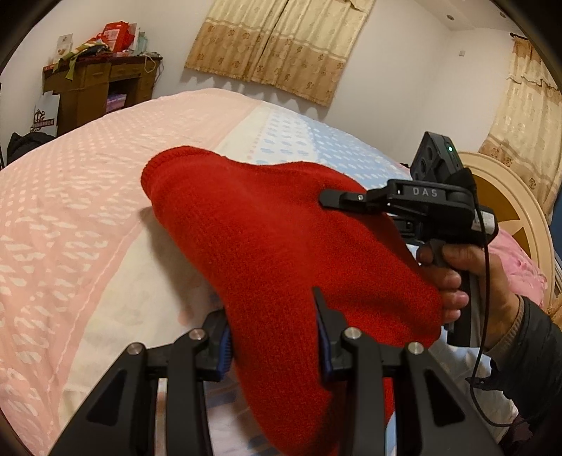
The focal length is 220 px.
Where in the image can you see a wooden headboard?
[509, 203]

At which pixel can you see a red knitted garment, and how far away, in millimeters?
[274, 242], 101 millimeters

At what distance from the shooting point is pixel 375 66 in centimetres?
140.3

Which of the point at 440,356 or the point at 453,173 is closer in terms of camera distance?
the point at 453,173

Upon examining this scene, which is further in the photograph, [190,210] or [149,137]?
[149,137]

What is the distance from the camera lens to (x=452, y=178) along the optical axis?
0.128 meters

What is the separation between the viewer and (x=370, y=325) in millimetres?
126

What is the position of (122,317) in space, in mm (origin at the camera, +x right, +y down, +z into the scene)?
(-96, 50, 103)

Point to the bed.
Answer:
[70,196]

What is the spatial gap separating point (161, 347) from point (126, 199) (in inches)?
6.56

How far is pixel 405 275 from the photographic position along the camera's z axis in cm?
13.3

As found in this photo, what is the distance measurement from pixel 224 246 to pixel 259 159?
0.979 feet

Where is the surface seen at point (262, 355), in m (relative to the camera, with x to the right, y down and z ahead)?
(-0.005, 0.047, 0.077)

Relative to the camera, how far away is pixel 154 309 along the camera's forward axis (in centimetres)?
11.8

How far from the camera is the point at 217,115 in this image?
512 millimetres

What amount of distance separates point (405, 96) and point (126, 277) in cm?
251.3

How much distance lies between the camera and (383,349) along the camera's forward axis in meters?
0.069

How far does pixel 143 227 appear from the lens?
0.525 feet

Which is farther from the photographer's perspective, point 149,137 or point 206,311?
point 149,137

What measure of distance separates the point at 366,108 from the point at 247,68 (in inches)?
47.40

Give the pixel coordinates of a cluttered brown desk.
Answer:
[98, 84]
